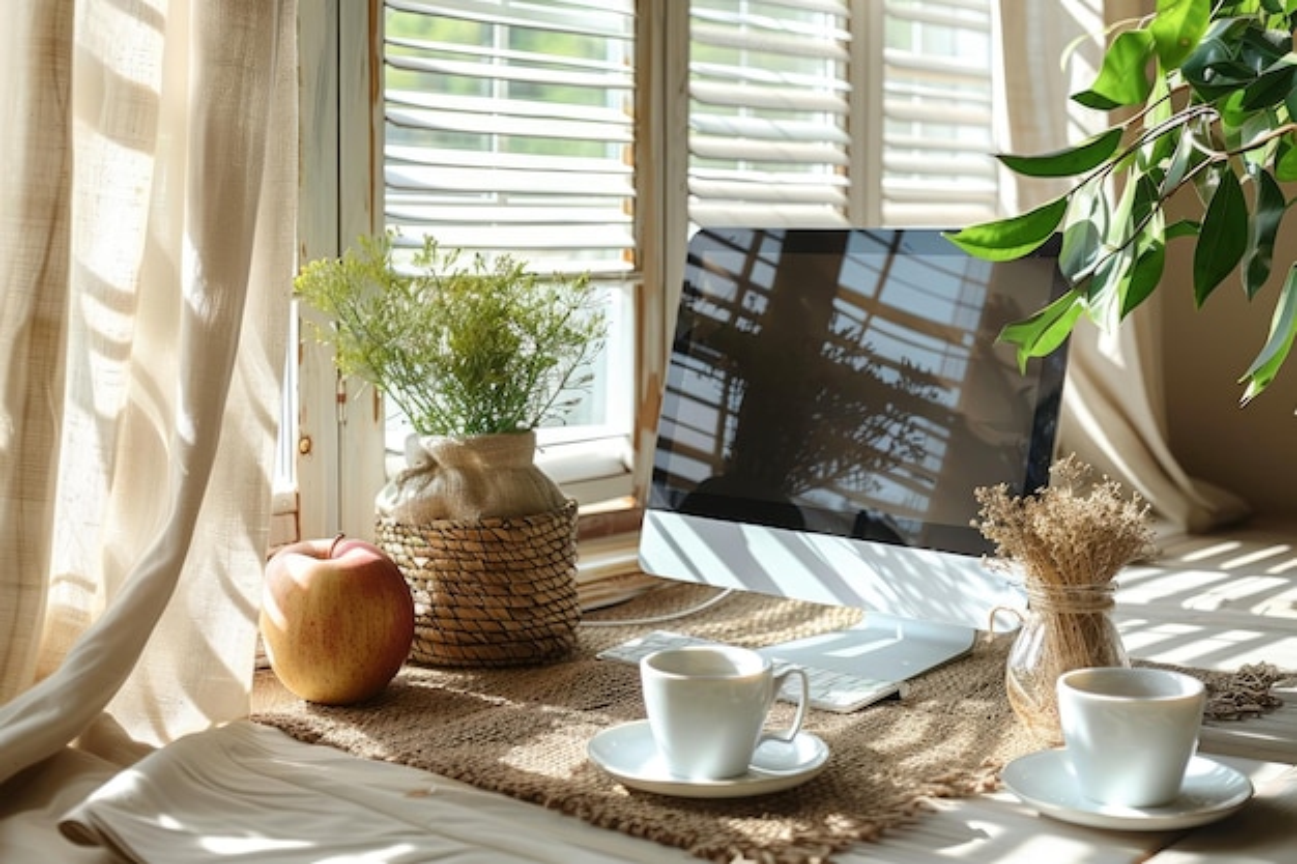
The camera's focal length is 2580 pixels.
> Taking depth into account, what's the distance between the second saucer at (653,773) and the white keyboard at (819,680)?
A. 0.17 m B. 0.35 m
B
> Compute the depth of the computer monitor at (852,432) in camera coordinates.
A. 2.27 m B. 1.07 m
A
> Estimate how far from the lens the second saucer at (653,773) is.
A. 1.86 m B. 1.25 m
A
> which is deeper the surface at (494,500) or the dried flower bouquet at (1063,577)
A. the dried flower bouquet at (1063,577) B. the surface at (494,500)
B
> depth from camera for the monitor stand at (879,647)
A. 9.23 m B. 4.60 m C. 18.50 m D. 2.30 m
D
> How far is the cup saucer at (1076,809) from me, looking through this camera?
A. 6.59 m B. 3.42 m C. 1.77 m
C
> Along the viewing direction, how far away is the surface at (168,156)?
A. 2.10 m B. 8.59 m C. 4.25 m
A
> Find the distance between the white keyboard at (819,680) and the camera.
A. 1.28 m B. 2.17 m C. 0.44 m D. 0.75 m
B
